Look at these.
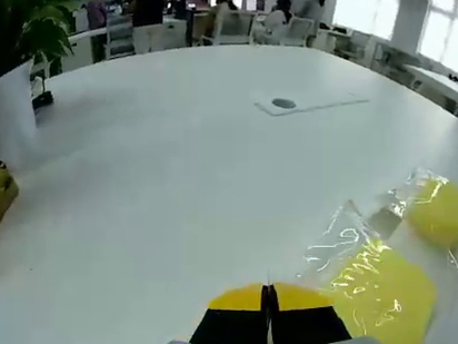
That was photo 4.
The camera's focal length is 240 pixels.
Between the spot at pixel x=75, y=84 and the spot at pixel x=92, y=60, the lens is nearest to the spot at pixel x=75, y=84.
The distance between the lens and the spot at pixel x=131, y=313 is 0.13 metres.
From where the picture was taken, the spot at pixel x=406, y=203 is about 0.20 metres away.
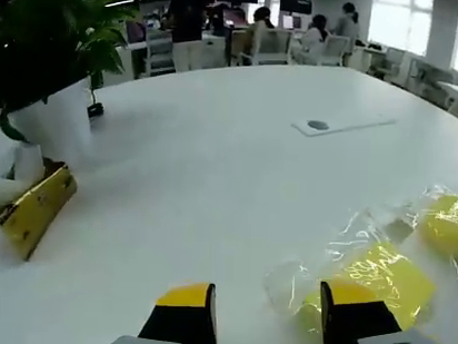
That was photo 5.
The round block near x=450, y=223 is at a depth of 0.16 metres.
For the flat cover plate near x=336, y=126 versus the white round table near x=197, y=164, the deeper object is the flat cover plate.
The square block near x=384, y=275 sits 0.13 metres from the camera.
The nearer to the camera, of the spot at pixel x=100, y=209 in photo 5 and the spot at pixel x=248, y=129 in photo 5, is the spot at pixel x=100, y=209 in photo 5.
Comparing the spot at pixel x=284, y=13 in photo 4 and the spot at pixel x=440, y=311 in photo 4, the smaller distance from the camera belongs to the spot at pixel x=440, y=311 in photo 4.
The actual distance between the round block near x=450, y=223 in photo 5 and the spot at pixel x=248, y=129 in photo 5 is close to 0.34 metres.
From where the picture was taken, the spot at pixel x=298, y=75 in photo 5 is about 0.79 metres away.
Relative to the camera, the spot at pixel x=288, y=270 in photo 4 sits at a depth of 0.16 metres.
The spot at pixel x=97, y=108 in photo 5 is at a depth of 0.51 metres.
